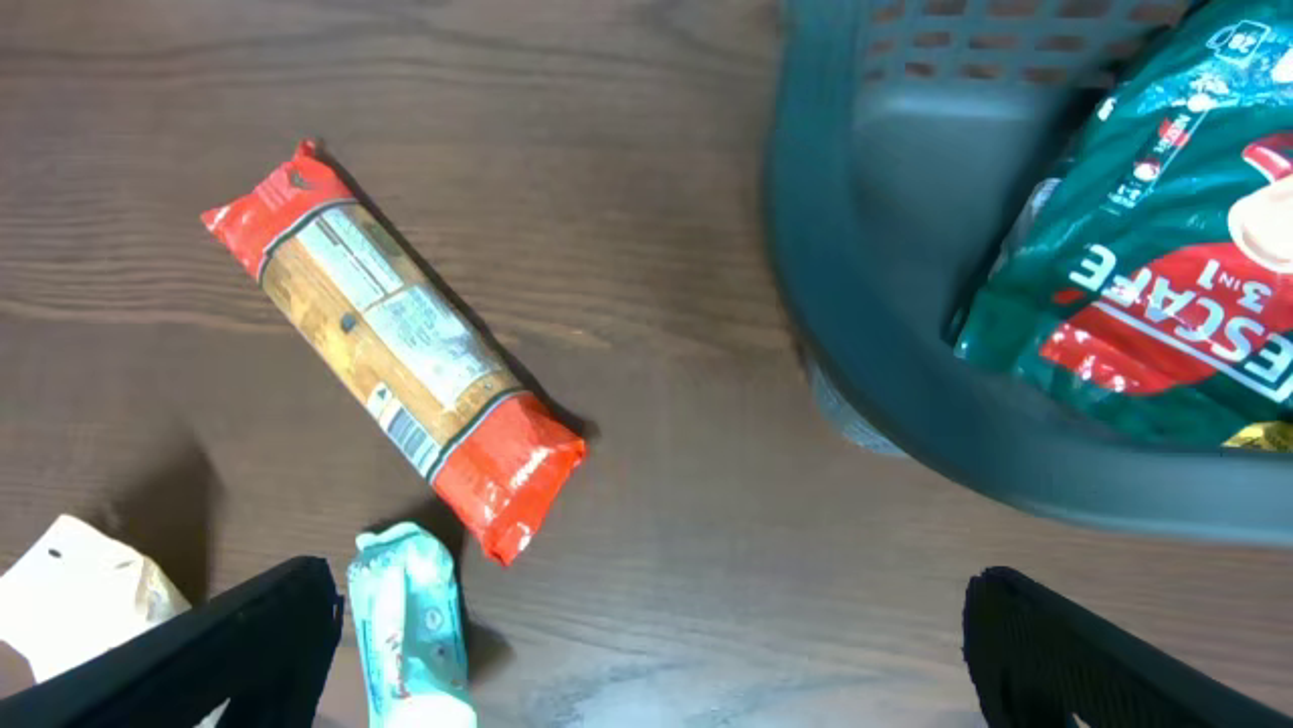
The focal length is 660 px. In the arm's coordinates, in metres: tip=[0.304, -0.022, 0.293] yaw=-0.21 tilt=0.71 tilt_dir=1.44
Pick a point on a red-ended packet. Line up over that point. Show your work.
Red-ended packet: pixel (477, 435)
Spot straight below the gripper: (680, 550)
Error right in the picture: about -0.114 m
Error up in the picture: about 0.063 m
Picture right, in the arm's axes = (cos(yaw), sin(yaw)) = (cos(-0.21), sin(-0.21)) = (0.978, -0.208)
Picture up, in the arm's axes = (-sin(yaw), cos(yaw)) = (0.208, 0.978)
Move = error right * picture right + error up * picture up = -0.114 * (0.978, -0.208) + 0.063 * (0.208, 0.978) = (-0.098, 0.085) m
Target = tip + move = (0.304, -0.022) + (-0.098, 0.085) = (0.206, 0.063) m
Length of the move = sqrt((-0.098)^2 + 0.085^2) = 0.130 m
Lined up before the move (within 0.02 m)? 0.130 >= 0.02, so no
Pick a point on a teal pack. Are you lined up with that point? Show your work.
Teal pack: pixel (1128, 312)
Spot straight below the gripper: (680, 550)
Error right in the picture: about 0.222 m
Error up in the picture: about 0.116 m
Picture right, in the arm's axes = (cos(yaw), sin(yaw)) = (cos(-0.21), sin(-0.21)) = (0.978, -0.208)
Picture up, in the arm's axes = (-sin(yaw), cos(yaw)) = (0.208, 0.978)
Move = error right * picture right + error up * picture up = 0.222 * (0.978, -0.208) + 0.116 * (0.208, 0.978) = (0.241, 0.067) m
Target = tip + move = (0.304, -0.022) + (0.241, 0.067) = (0.545, 0.045) m
Length of the move = sqrt(0.241^2 + 0.067^2) = 0.250 m
Lined up (within 0.02 m)? 0.250 >= 0.02, so no
